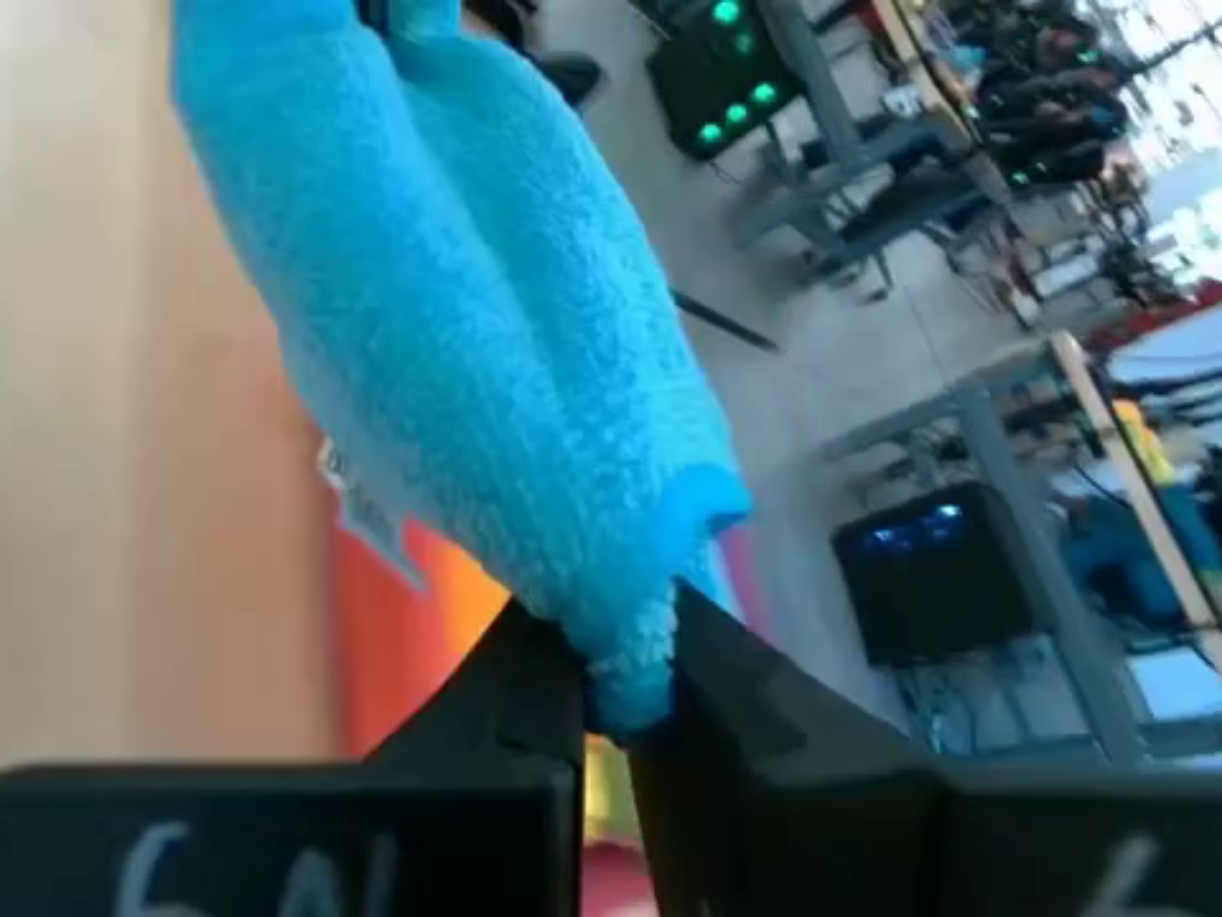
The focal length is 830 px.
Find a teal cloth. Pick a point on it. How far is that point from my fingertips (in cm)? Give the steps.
Where the fingertips would meet: at (582, 603), depth ≈ 10.9 cm
Teal cloth: at (431, 220), depth ≈ 9.0 cm
Ahead = object depth − fingertip depth = 9.0 − 10.9 = -1.9 cm
Right of the fingertips ≈ -1.8 cm
Down from the fingertips ≈ -4.5 cm
Total distance = √(ahead² + right² + down²) = √((-1.9)² + (-1.8)² + (-4.5)²) = 5.2 cm
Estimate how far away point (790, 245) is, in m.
3.215
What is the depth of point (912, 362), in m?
3.781
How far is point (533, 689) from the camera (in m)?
0.069
